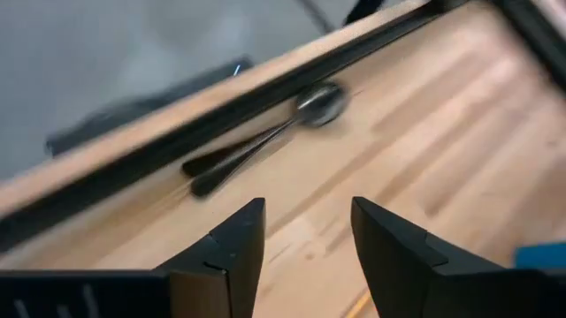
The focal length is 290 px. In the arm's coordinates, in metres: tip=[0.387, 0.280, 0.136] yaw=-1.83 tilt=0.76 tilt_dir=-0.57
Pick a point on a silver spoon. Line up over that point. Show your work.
Silver spoon: at (321, 104)
Spot straight below the gripper: (252, 242)
Error right in the picture ≈ 0.059 m
Error up in the picture ≈ 0.127 m
Picture right, in the arm's axes = (cos(yaw), sin(yaw)) = (cos(-1.83), sin(-1.83)) = (-0.256, -0.967)
Picture up, in the arm's axes = (-sin(yaw), cos(yaw)) = (0.967, -0.256)
Move = error right × picture right + error up × picture up = 0.059 × (-0.256, -0.967) + 0.127 × (0.967, -0.256) = (0.108, -0.090) m
Target = tip + move = (0.387, 0.280) + (0.108, -0.090) = (0.495, 0.190) m
Distance to move = √(0.108² + (-0.090)²) = 0.141 m
Already lined up (within 0.02 m)? 0.141 ≥ 0.02, so no
